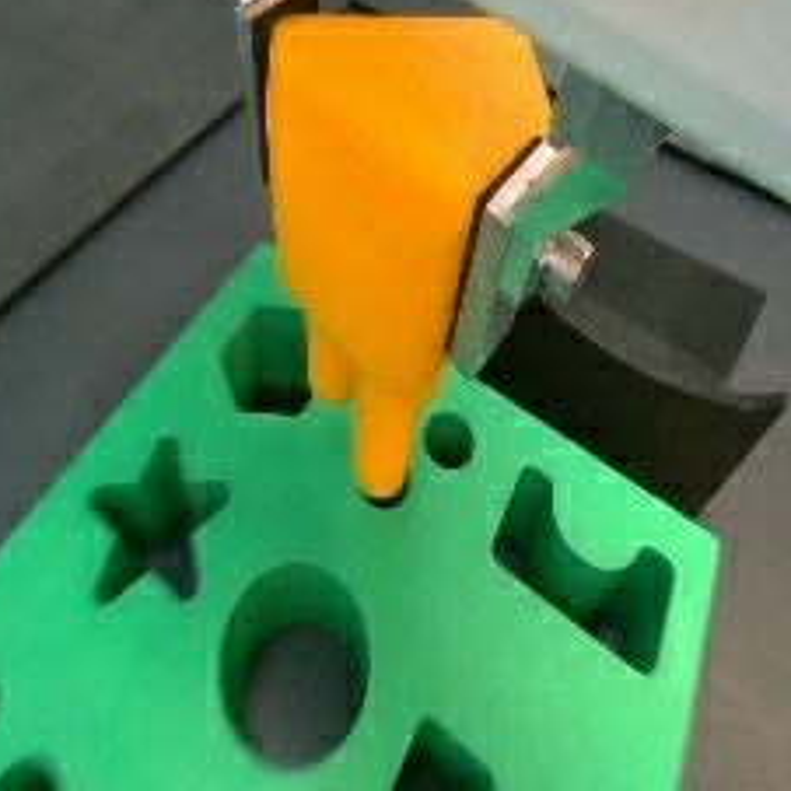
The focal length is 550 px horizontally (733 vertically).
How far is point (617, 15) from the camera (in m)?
0.064
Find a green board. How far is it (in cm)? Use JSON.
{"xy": [530, 617], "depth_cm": 19.8}
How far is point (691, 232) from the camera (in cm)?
37.1
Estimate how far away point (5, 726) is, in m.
0.180
